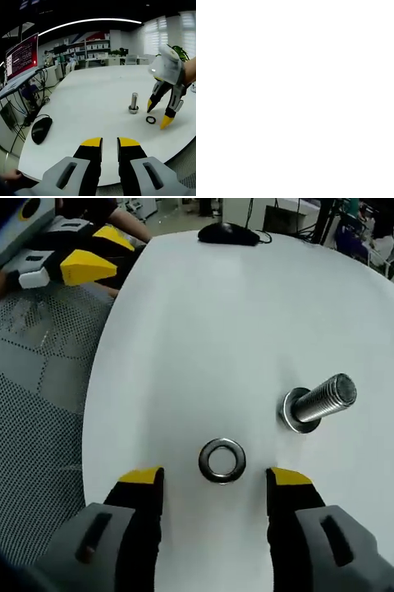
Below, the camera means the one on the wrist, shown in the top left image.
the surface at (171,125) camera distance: 18.8 cm
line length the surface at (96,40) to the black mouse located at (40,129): 594.6 cm
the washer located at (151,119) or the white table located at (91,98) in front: The washer
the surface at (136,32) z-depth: 381.8 cm
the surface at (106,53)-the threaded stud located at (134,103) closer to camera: The threaded stud located at (134,103)
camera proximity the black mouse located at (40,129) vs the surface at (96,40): The black mouse located at (40,129)
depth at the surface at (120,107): 31.2 cm
